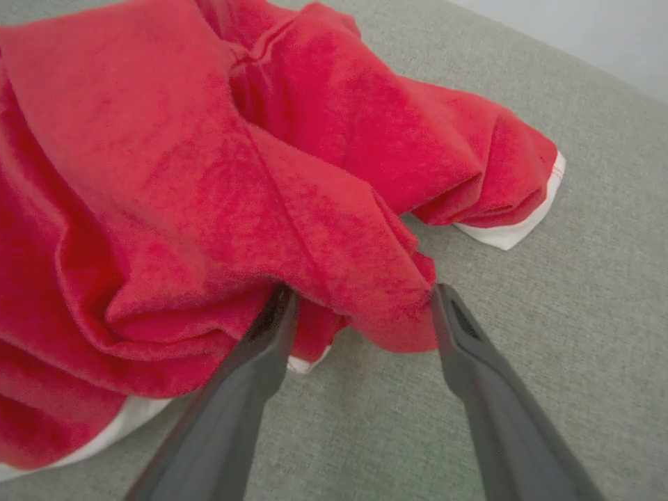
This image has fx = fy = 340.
I want to know how far the surface at <33, 300> is from the surface at <178, 337>. Use centimeters.
3.5 centimetres
what is distance of the surface at <106, 145> to the camera
Use centimeters.
8.1 centimetres
Where along the depth axis is the surface at <178, 337>, counting from the camera in centimeters?
9.8 centimetres
Where along the depth axis is the surface at <297, 116>, counting from the camera in centimeters?
10.9 centimetres
what is distance between the surface at <106, 145> and the surface at <234, 251>
Use centimeters.
3.7 centimetres
Camera-to-surface at <33, 300> range in centimeters?
8.9 centimetres
